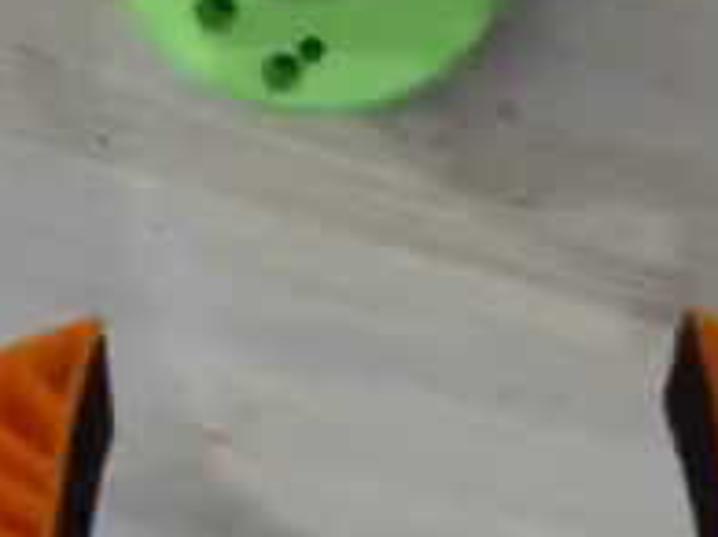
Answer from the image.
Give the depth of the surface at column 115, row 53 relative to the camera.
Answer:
About 0.324 meters.
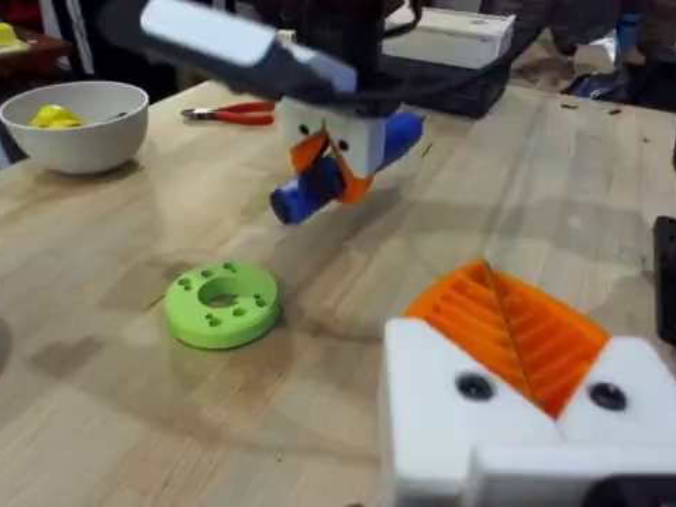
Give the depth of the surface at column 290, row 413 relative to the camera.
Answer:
About 0.341 meters.
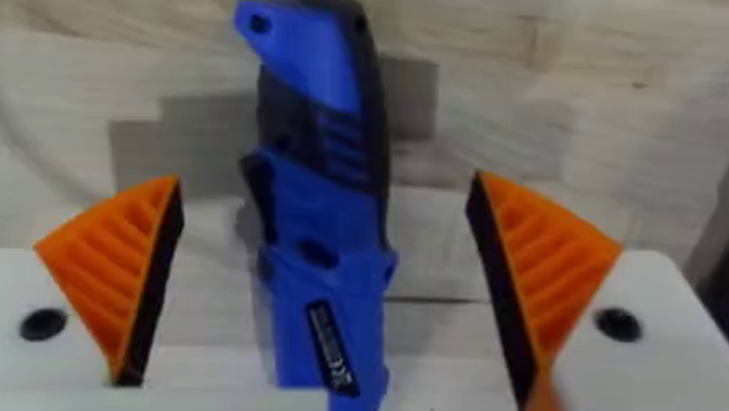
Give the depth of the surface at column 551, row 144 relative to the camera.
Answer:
About 0.271 meters.
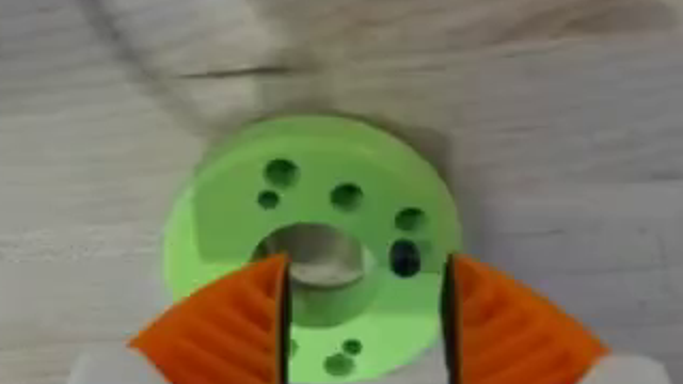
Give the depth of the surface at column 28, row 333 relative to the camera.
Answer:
About 0.272 meters.
